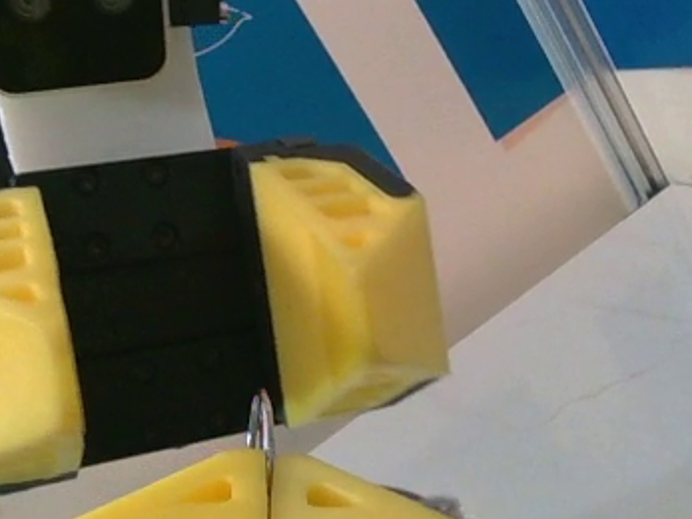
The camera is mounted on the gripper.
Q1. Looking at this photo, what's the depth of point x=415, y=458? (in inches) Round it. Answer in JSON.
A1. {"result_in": 28}

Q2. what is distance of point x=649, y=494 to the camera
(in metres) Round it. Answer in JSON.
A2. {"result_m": 0.55}

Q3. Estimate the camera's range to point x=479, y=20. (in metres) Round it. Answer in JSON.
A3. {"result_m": 0.84}

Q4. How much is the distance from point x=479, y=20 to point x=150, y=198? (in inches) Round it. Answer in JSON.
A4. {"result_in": 29}

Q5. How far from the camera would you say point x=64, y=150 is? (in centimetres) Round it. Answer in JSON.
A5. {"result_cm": 17}

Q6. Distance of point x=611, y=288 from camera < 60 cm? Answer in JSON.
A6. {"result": false}

